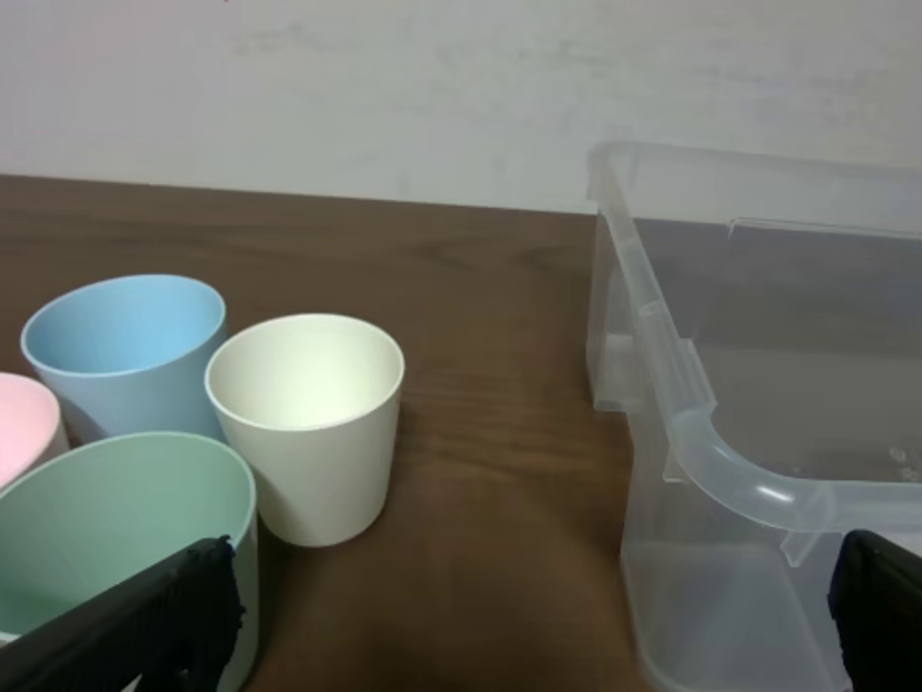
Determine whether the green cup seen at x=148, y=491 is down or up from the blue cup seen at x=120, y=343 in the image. Down.
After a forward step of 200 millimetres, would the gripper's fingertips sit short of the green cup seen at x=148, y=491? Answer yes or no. No.
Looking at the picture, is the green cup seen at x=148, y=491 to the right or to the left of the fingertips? Left.
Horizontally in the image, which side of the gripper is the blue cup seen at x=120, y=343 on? Left.
